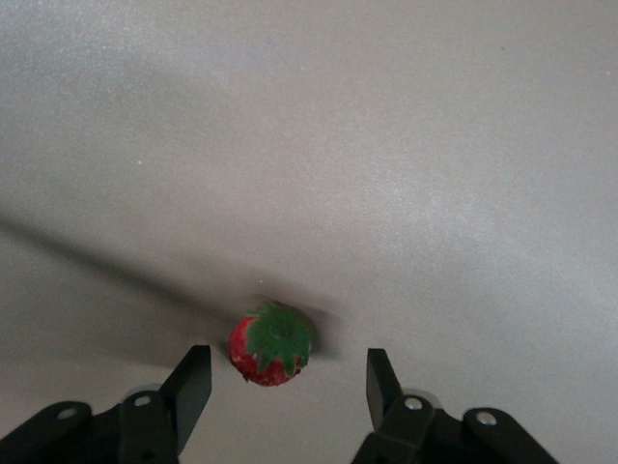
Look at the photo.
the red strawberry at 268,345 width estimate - 3 centimetres.
